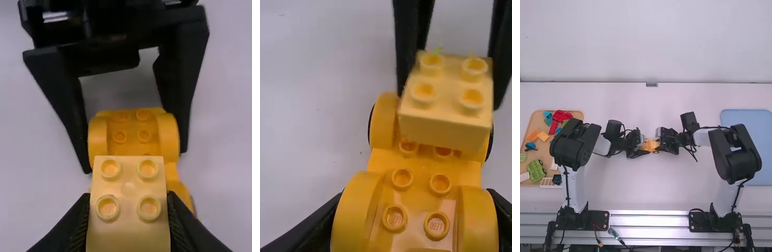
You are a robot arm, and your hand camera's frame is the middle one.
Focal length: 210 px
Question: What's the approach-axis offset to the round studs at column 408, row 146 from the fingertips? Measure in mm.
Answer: 13 millimetres

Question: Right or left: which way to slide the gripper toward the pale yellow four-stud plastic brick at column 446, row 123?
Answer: right

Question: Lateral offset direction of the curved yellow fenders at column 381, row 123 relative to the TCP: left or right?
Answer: left

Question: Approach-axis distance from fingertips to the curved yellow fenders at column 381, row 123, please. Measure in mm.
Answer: 17 millimetres

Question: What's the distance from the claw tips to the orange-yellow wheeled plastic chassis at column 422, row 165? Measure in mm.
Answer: 18 millimetres

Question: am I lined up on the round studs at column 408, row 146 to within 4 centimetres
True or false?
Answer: true

